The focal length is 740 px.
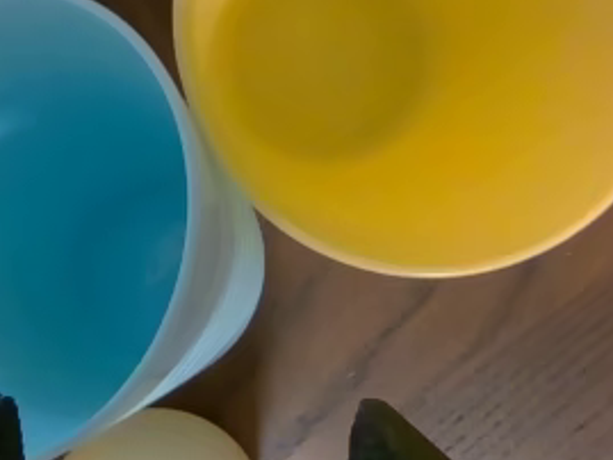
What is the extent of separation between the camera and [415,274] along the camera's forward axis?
11.6 centimetres

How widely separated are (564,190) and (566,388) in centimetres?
10.8

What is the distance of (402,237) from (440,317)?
0.083 meters

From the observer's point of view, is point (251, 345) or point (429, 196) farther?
point (251, 345)

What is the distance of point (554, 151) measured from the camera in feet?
0.442

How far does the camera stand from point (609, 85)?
12.7 centimetres

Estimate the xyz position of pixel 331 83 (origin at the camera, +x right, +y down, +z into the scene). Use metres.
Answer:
(0.006, -0.038, 0.194)

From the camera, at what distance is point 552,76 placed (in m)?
0.141

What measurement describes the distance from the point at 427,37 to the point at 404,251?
0.087m

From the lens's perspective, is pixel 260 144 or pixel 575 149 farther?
pixel 260 144

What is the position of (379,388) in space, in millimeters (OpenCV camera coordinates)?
(19, 43, 211)

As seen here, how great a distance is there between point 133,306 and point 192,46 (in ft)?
0.322

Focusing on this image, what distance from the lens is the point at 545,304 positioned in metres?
0.214

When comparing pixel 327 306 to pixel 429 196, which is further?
pixel 327 306

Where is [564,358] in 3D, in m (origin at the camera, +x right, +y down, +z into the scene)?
(0.068, 0.034, 0.217)

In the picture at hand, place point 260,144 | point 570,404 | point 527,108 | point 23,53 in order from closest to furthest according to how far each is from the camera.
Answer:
point 23,53 → point 527,108 → point 260,144 → point 570,404

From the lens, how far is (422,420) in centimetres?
21.4

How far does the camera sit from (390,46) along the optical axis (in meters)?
0.194

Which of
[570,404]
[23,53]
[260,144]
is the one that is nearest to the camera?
[23,53]

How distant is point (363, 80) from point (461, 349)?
7.8 centimetres

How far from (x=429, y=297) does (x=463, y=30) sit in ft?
0.235

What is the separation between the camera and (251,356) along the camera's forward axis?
0.668 ft

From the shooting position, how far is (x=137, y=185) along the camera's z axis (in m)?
0.187
